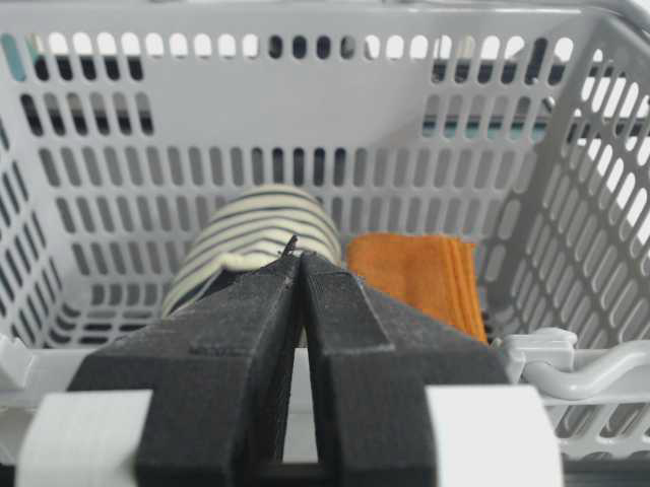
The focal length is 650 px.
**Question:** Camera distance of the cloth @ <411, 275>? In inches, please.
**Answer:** Depth: 17 inches.

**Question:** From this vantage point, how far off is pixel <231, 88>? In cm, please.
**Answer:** About 41 centimetres from the camera.

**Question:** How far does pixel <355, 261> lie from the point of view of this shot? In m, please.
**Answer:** Somewhere near 0.45 metres.

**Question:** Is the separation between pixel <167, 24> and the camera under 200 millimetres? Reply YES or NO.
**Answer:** NO

